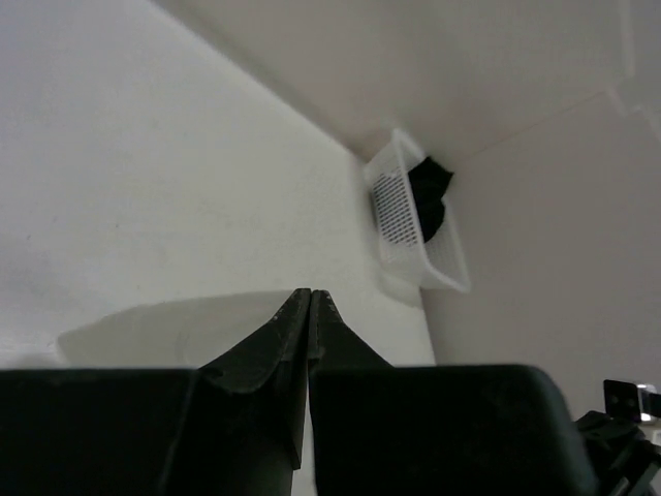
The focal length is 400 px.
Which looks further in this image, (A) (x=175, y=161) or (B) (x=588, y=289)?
(B) (x=588, y=289)

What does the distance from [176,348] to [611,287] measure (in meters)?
0.78

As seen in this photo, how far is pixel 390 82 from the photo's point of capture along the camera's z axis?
0.77 meters

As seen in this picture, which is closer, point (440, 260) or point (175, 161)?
point (175, 161)

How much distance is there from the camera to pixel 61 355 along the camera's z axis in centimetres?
32.2

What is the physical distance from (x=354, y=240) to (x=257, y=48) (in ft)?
1.24

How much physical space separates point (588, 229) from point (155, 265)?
0.81 meters

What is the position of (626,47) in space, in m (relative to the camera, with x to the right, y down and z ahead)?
(0.574, -0.391, 0.754)

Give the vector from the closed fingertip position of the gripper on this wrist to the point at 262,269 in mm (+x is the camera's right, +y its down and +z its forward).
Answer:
(-76, 4, 395)

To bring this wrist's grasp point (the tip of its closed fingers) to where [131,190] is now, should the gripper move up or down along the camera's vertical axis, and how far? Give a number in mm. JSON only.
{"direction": "up", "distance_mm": 84}

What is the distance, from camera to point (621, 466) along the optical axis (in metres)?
0.36

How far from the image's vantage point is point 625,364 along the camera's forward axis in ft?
2.34

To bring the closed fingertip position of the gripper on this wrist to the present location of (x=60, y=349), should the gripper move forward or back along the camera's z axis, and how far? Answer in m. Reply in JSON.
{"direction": "forward", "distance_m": 0.173}

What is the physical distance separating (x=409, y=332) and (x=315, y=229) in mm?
316

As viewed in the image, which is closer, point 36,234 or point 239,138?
point 36,234

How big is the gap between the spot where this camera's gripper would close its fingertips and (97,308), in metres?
0.29

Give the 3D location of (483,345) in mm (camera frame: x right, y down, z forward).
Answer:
(355, 202, 883)

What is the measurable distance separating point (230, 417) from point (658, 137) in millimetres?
1002

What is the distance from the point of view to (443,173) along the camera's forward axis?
101.3 cm

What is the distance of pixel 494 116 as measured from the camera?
2.912ft

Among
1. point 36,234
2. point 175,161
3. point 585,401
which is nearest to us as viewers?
point 36,234

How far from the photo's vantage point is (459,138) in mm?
949

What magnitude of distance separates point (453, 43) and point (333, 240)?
16.02 inches

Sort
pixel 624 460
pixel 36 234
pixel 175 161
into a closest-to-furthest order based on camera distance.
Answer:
pixel 36 234
pixel 624 460
pixel 175 161

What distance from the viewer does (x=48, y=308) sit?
32.6cm

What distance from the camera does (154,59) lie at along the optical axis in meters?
0.52

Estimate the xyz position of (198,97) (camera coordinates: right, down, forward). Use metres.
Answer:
(-0.173, -0.218, 0.560)
